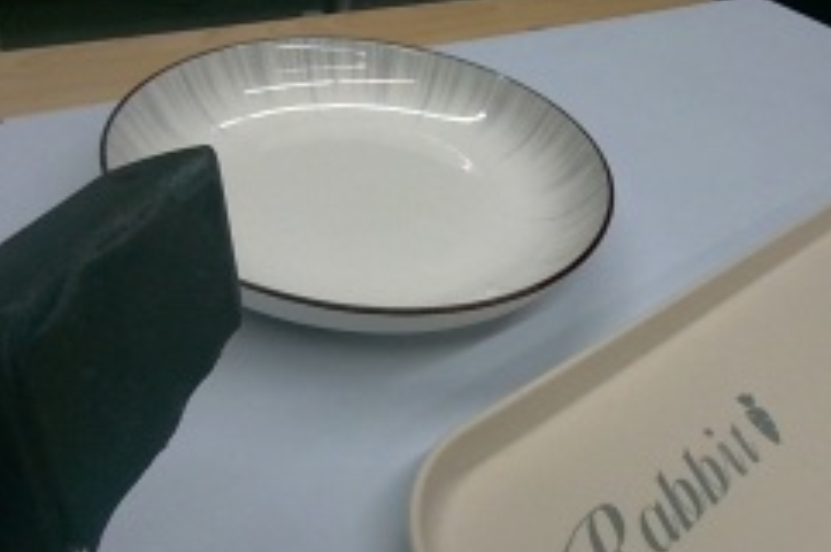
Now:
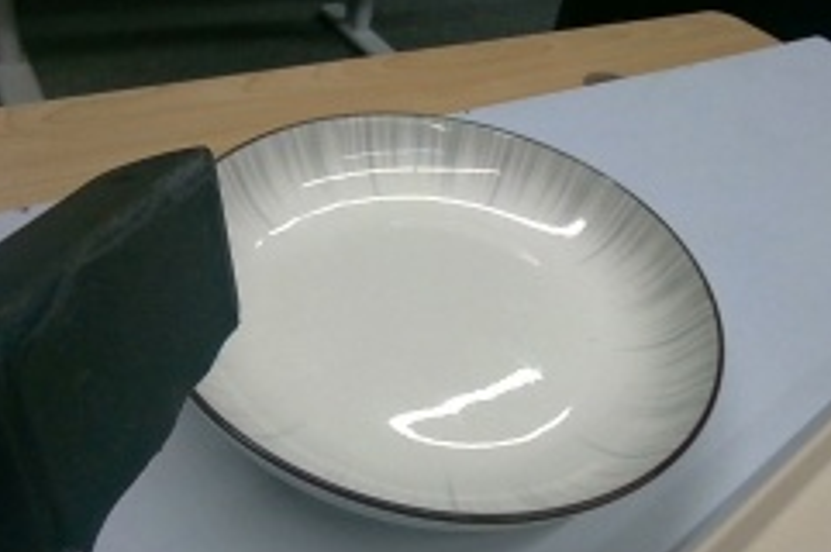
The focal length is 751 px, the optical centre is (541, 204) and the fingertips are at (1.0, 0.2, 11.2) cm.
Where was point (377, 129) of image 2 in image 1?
[315, 49]
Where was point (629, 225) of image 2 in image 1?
[543, 124]
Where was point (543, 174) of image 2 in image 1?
[467, 86]
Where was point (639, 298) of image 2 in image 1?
[549, 182]
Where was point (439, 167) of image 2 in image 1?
[373, 79]
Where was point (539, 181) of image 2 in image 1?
[465, 91]
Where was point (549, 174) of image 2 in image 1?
[473, 86]
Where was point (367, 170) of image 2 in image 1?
[306, 82]
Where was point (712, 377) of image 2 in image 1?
[598, 226]
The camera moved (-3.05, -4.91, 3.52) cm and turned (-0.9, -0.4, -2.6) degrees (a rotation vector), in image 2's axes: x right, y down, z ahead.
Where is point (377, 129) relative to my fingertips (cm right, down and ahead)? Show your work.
Same point in image 1: (315, 49)
Lens distortion: small
Corrected for the turn = (315, 49) rotated by (0.9, 0.4, 2.6) degrees = (327, 27)
Shift in y = 27 - 129 = -102 px
Pixels from centre = 27 - 204 = -177 px
Depth = (focal length * move down - pixels from centre * move ahead) / shift = (751 * (-4.91) - (-177) * 3.52) / (-102) = (-3687.41 - (-623.04)) / (-102) = -3064.37 / (-102) = 30.0 cm
Right of the camera = (x - centre x) * depth / focal length = (377 - 541) * 30.0 / 751 = -6.6 cm
Down from the camera = (y - centre y) * depth / focal length = (129 - 204) * 30.0 / 751 = -3.0 cm
From the fingertips = (right, down, depth) - fingertips = (-6.6, -3.0, 30.0) - (1.0, 0.2, 11.2) = (-7.6, -3.2, 18.8) cm
Is that point where the fingertips would close? no
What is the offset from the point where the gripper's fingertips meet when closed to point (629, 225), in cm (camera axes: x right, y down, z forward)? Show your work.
Same point in image 1: (543, 124)
Lens distortion: small
Corrected for the turn = (543, 124) rotated by (0.9, 0.4, 2.6) degrees = (552, 112)
Shift in y = 112 - 225 = -113 px
Pixels from centre = 112 - 204 = -92 px
Depth = (focal length * move down - pixels from centre * move ahead) / shift = (751 * (-4.91) - (-92) * 3.52) / (-113) = (-3687.41 - (-323.84)) / (-113) = -3363.57 / (-113) = 29.8 cm
Right of the camera = (x - centre x) * depth / focal length = (629 - 541) * 29.8 / 751 = 3.5 cm
Down from the camera = (y - centre y) * depth / focal length = (225 - 204) * 29.8 / 751 = 0.8 cm
From the fingertips = (right, down, depth) - fingertips = (3.5, 0.8, 29.8) - (1.0, 0.2, 11.2) = (2.5, 0.6, 18.6) cm
Is that point where the fingertips would close? no
